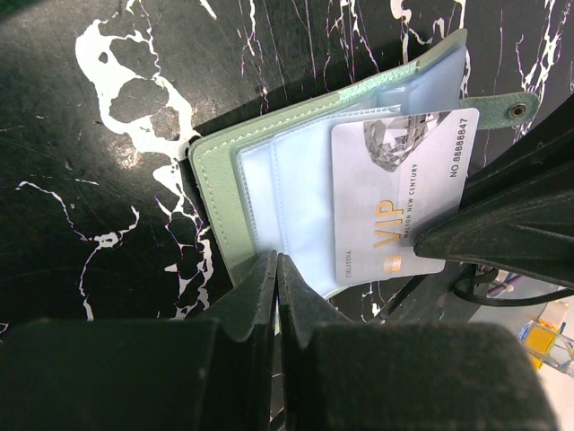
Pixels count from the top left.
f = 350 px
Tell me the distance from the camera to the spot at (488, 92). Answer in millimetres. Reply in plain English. Seen from the camera, the spot at (488, 92) lies at a depth of 238mm.
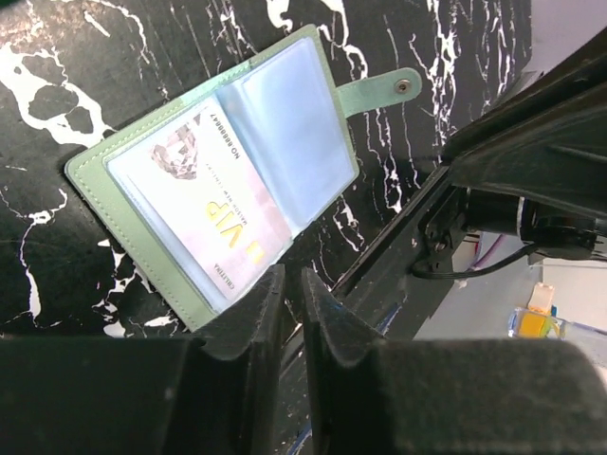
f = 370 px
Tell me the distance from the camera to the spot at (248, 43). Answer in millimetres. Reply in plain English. Seen from the camera, the spot at (248, 43) lies at a depth of 192mm.
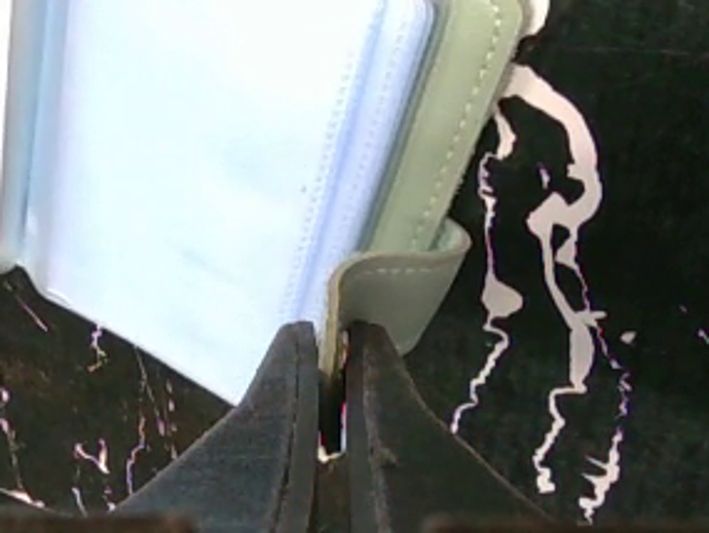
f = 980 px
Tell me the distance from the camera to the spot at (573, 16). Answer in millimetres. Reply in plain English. Seen from the camera, the spot at (573, 16) lies at a depth of 137mm.
